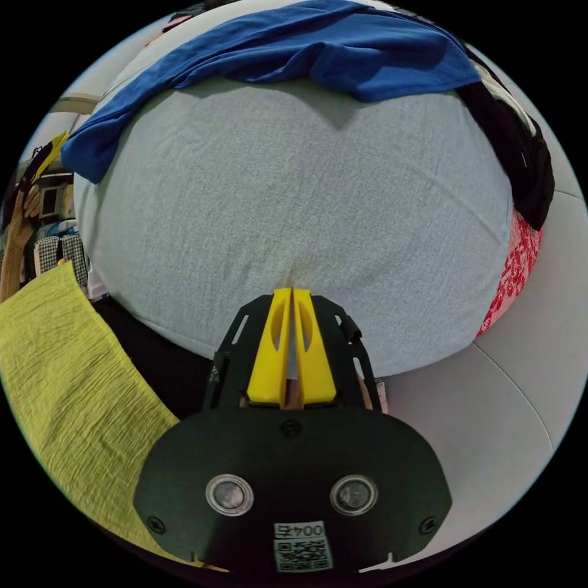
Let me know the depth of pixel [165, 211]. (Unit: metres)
0.154m or so.
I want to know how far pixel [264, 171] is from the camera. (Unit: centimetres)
Close to 13.9cm.
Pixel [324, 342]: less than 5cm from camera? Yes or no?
no
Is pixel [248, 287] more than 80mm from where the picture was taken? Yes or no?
yes
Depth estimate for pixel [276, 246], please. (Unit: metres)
It's about 0.165m away.
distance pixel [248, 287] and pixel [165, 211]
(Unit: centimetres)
Looks like 14.3cm.
